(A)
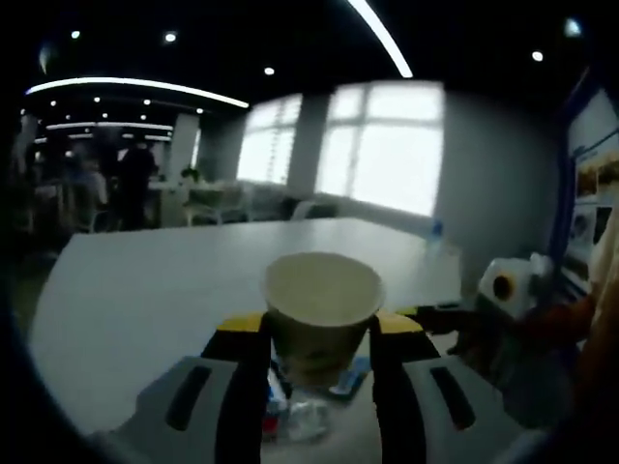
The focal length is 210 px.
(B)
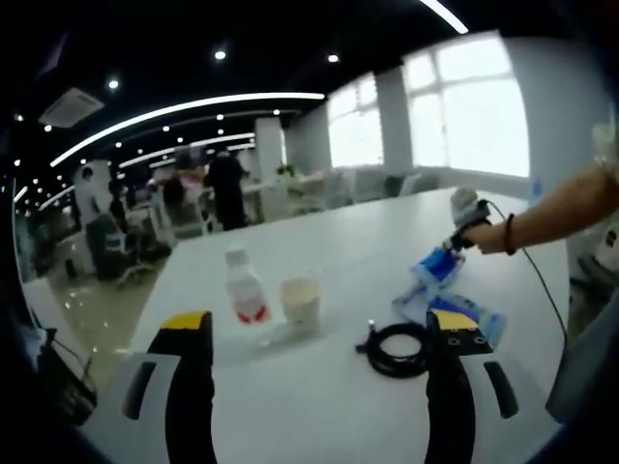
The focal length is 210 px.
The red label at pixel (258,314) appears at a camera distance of twenty-seven centimetres.
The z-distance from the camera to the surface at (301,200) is three hundred twenty-two centimetres.
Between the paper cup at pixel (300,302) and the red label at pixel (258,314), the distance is seven centimetres.
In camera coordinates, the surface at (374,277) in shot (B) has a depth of forty-seven centimetres.
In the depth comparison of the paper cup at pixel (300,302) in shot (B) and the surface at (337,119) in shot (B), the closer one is the paper cup at pixel (300,302) in shot (B).
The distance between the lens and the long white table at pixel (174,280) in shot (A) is forty-five centimetres.
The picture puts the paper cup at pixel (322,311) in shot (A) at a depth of nine centimetres.
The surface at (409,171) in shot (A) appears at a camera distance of two hundred twenty-one centimetres.
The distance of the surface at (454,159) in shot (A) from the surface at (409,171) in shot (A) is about fifty-eight centimetres.
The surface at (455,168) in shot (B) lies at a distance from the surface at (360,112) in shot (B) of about two hundred thirteen centimetres.
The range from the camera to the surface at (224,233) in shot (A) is ninety-four centimetres.
